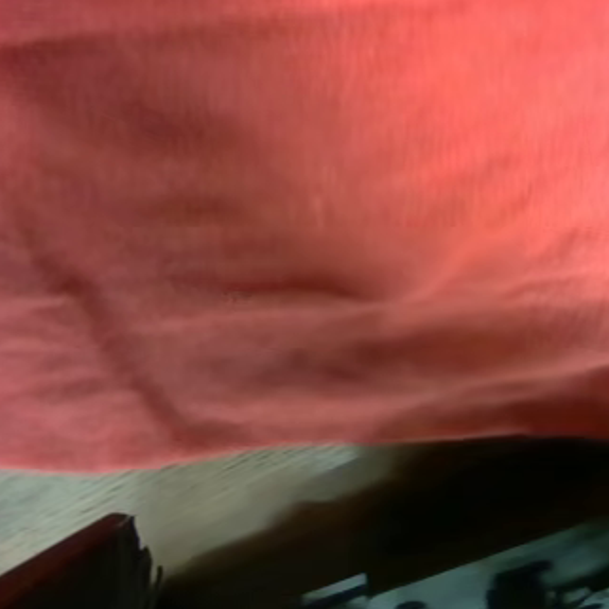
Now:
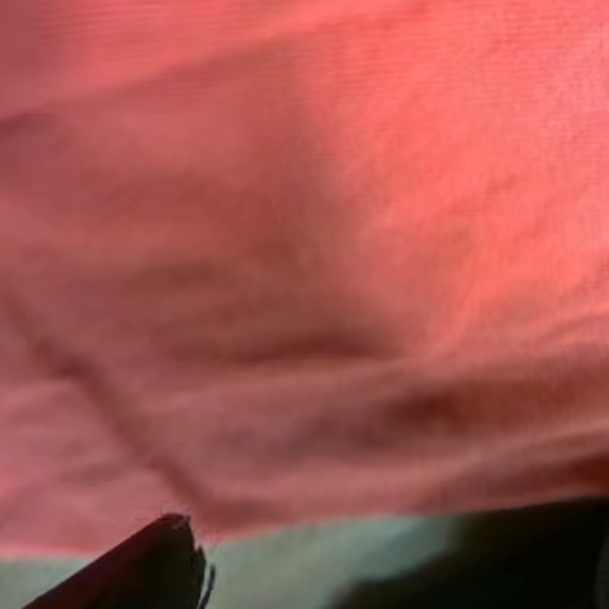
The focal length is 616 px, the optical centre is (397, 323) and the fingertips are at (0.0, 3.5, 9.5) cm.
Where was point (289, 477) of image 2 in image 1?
[259, 404]
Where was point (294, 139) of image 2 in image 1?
[331, 99]
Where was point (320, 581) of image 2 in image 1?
[263, 503]
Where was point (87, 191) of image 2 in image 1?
[128, 121]
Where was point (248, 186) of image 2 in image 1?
[281, 135]
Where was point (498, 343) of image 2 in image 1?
[469, 296]
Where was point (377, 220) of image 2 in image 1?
[390, 178]
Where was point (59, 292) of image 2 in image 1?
[74, 211]
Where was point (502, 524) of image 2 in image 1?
[437, 456]
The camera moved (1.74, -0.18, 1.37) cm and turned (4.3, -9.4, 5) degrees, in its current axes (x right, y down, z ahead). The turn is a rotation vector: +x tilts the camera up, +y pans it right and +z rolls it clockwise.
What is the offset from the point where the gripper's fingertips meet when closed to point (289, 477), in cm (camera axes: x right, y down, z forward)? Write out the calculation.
Same point in image 1: (259, 404)
Lens distortion: small
Corrected for the turn = (259, 404) rotated by (-4.3, 9.4, -5) degrees = (371, 457)
Disparity in x = 371 - 289 = 82 px
Pixels from centre = 371 - 397 = -26 px
Depth = (focal length * move right - pixels from centre * move ahead) / disparity = (616 * 1.74 - (-26) * 1.37) / 82 = (1071.84 - (-35.62)) / 82 = 1107.46 / 82 = 13.5 cm
Right of the camera = (x - centre x) * depth / focal length = (289 - 397) * 13.5 / 616 = -2.4 cm
Down from the camera = (y - centre y) * depth / focal length = (477 - 323) * 13.5 / 616 = 3.4 cm
From the fingertips = (right, down, depth) - fingertips = (-2.4, 3.4, 13.5) - (0.0, 3.5, 9.5) = (-2.4, -0.1, 4.0) cm
If I closed now, would that point be between the fingertips? no
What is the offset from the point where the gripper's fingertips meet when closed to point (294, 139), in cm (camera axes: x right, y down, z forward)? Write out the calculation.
Same point in image 1: (331, 99)
Lens distortion: small
Corrected for the turn = (331, 99) rotated by (-4.3, 9.4, -5) degrees = (416, 153)
Disparity in x = 416 - 294 = 122 px
Pixels from centre = 416 - 397 = 19 px
Depth = (focal length * move right - pixels from centre * move ahead) / disparity = (616 * 1.74 - 19 * 1.37) / 122 = (1071.84 - 26.03) / 122 = 1045.81 / 122 = 8.6 cm
Right of the camera = (x - centre x) * depth / focal length = (294 - 397) * 8.6 / 616 = -1.4 cm
Down from the camera = (y - centre y) * depth / focal length = (139 - 323) * 8.6 / 616 = -2.6 cm
From the fingertips = (right, down, depth) - fingertips = (-1.4, -2.6, 8.6) - (0.0, 3.5, 9.5) = (-1.4, -6.1, -0.9) cm
If I closed now, would that point be between the fingertips? no
